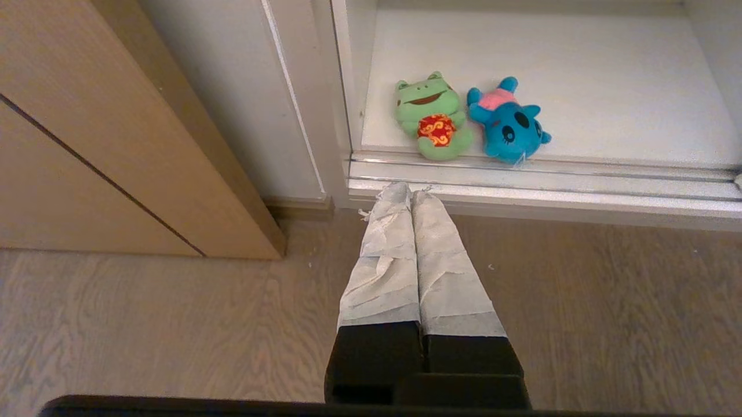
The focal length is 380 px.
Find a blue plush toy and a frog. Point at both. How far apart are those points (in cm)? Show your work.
Blue plush toy: pixel (516, 135), depth: about 68.0 cm
Frog: pixel (429, 114), depth: about 72.3 cm
Gap across the image: about 16.0 cm
Depth gap = 72.3 - 68.0 = 4.3 cm
Straight-line distance = sqrt(gap across the image^2 + depth gap^2) = sqrt(16.0^2 + 4.3^2) = 16.6 cm
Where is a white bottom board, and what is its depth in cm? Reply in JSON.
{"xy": [604, 59], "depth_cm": 86.6}
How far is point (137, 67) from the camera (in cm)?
29.1
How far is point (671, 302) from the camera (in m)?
0.706
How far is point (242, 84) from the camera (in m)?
0.463
